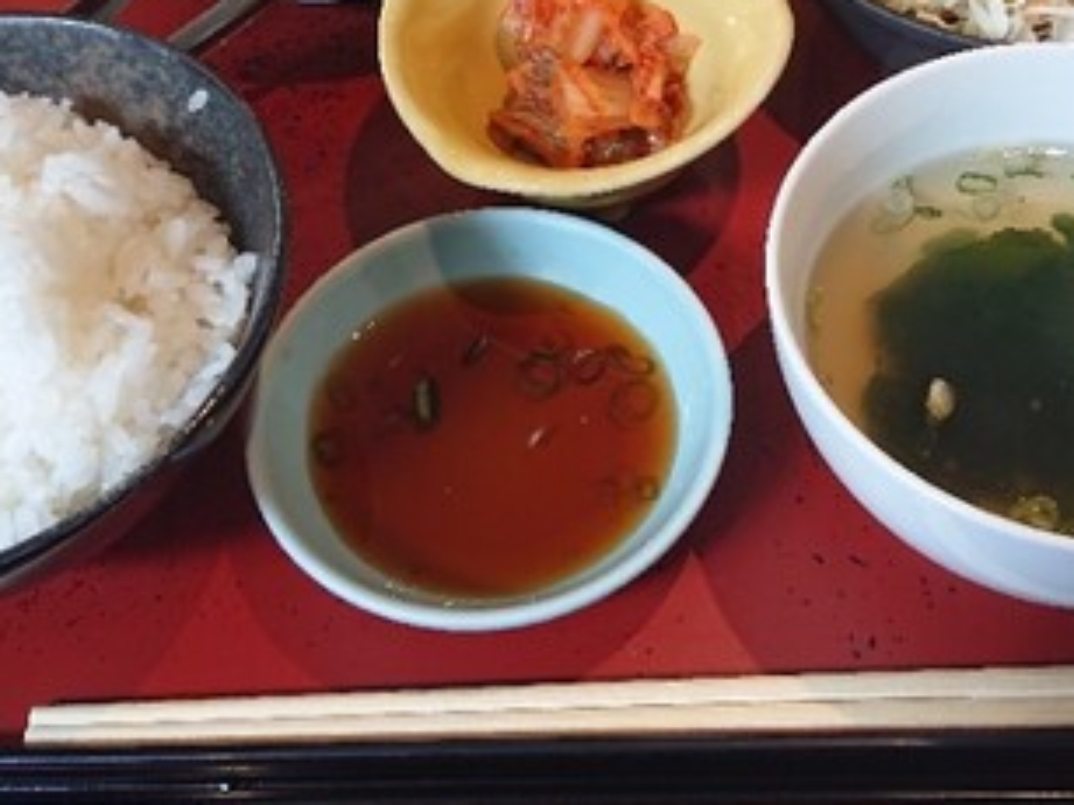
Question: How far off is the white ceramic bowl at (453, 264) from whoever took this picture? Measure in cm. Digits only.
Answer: 62

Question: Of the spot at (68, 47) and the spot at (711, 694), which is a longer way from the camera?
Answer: spot at (68, 47)

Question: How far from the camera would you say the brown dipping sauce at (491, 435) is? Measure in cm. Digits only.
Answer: 59

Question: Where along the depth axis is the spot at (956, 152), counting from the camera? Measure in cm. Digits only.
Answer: 59

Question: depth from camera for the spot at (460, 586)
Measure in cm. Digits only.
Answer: 56

